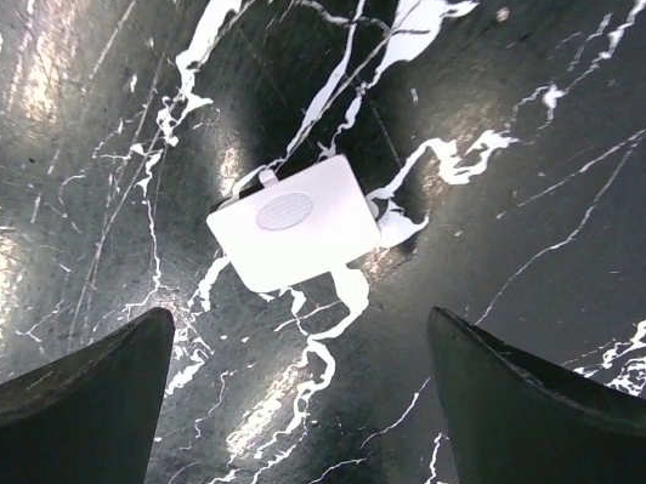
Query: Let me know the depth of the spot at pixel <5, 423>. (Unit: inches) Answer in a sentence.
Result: The spot at pixel <5, 423> appears at a camera distance of 2.5 inches.
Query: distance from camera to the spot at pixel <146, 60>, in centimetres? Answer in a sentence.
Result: In this image, the depth of the spot at pixel <146, 60> is roughly 13.0 centimetres.
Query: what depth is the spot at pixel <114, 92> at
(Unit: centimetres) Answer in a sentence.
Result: The spot at pixel <114, 92> is at a depth of 13.4 centimetres.
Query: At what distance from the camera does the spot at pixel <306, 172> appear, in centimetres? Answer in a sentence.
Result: Along the camera's viewing axis, the spot at pixel <306, 172> is 14.6 centimetres out.
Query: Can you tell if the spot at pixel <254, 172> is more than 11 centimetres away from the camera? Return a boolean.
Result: true
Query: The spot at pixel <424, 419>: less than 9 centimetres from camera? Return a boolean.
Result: false
